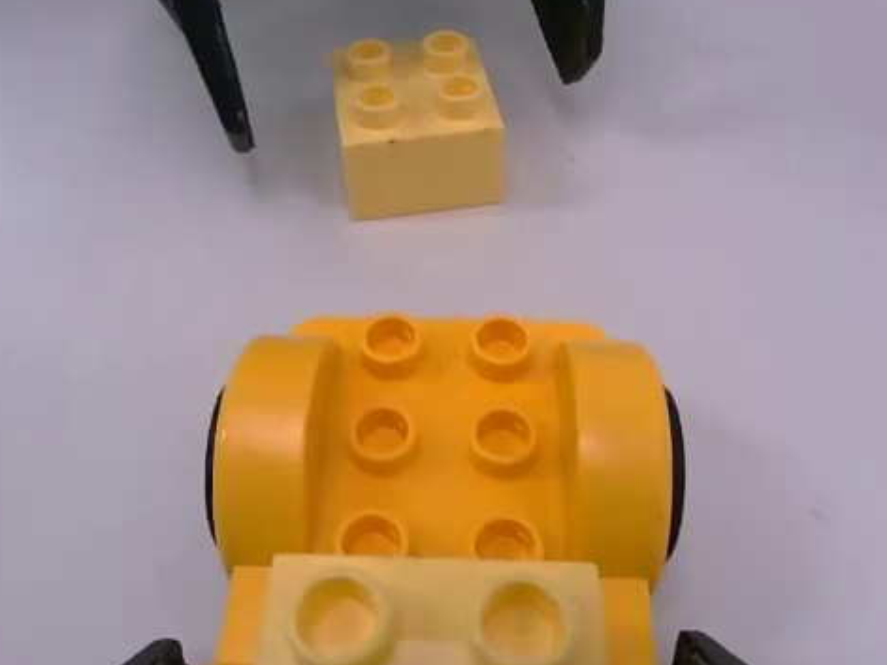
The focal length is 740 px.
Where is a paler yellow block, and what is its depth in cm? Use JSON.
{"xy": [417, 115], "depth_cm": 14.4}
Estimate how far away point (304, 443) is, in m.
0.090
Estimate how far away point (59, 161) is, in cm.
17.4
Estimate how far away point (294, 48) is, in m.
0.197
